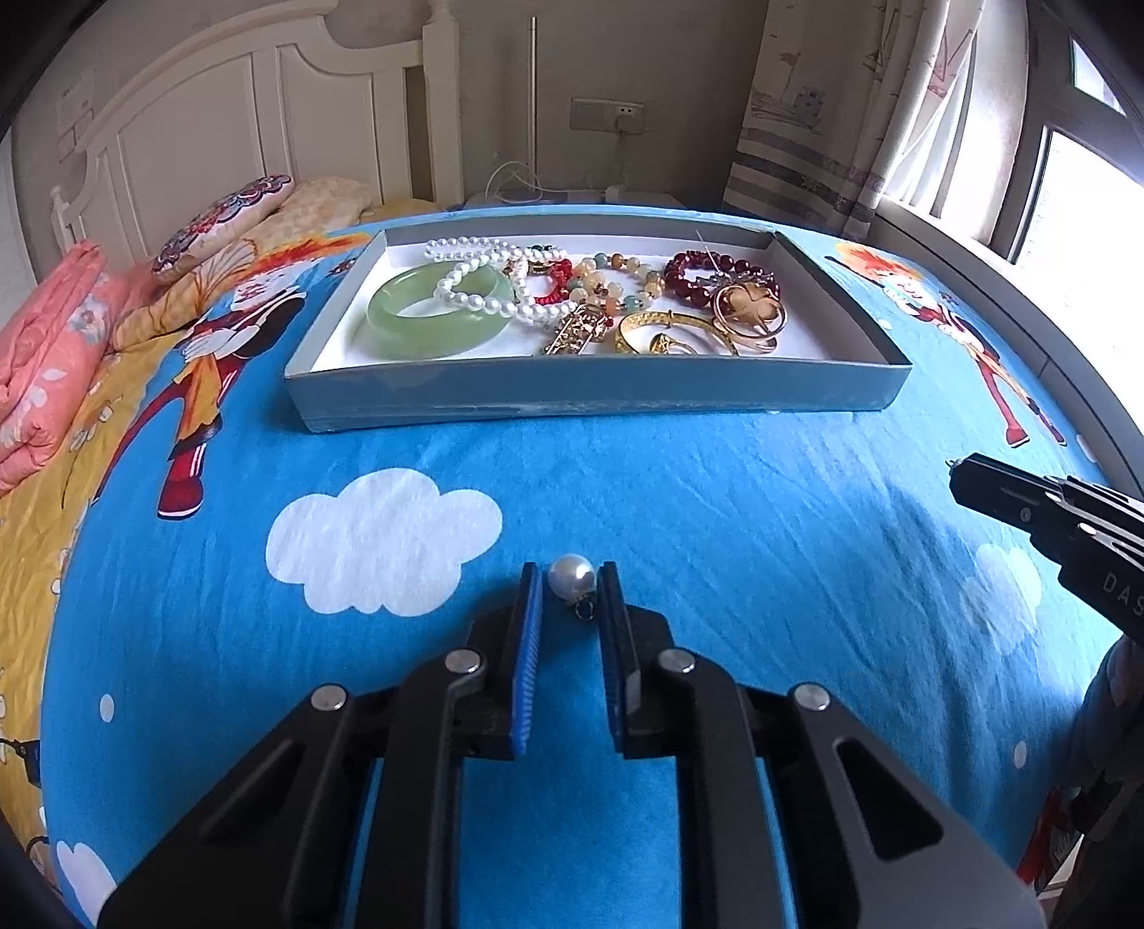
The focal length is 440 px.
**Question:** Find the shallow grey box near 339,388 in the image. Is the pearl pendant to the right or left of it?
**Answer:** right

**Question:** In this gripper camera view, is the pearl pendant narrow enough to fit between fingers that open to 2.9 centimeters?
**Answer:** Yes

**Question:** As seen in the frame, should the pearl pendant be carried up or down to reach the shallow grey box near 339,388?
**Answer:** up

